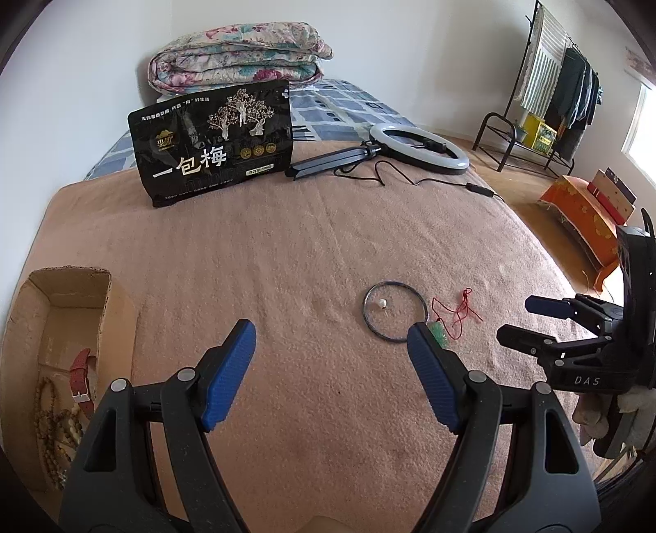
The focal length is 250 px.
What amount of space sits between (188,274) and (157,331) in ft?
0.237

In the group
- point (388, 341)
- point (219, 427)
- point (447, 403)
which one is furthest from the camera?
point (388, 341)

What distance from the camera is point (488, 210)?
0.407 meters

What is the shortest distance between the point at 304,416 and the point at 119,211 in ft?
1.268

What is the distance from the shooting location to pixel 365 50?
1155mm

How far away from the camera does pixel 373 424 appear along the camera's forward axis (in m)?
0.169

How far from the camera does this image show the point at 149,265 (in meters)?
0.241

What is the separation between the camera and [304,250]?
0.285 metres

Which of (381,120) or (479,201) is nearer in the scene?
(479,201)

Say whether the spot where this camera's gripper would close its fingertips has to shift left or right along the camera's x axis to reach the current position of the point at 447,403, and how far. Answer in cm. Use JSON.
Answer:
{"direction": "right", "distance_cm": 3.9}

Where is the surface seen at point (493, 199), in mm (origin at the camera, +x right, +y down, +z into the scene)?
(354, -127, 449)

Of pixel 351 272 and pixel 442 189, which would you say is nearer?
pixel 351 272

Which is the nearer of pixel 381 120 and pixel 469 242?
pixel 469 242

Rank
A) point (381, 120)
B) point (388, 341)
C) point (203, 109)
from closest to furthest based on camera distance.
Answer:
point (388, 341) → point (203, 109) → point (381, 120)

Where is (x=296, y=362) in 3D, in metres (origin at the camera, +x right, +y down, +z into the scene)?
(-0.027, 0.088, 0.200)

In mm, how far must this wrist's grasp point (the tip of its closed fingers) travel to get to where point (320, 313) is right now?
108

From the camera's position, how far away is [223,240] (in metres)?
0.282

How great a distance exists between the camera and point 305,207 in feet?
1.109

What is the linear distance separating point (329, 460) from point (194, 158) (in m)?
0.379

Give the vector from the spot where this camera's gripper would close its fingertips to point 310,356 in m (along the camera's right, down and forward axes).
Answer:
(-0.015, 0.049, 0.074)

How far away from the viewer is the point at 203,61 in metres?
0.651

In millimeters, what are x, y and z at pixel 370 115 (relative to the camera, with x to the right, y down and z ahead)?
(139, -481, 748)

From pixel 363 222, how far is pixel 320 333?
0.557 ft

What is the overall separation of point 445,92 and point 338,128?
1513mm

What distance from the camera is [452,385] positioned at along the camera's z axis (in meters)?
0.068

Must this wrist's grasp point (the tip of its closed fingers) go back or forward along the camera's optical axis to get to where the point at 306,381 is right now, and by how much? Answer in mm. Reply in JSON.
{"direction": "forward", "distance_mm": 59}

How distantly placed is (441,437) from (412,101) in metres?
1.914
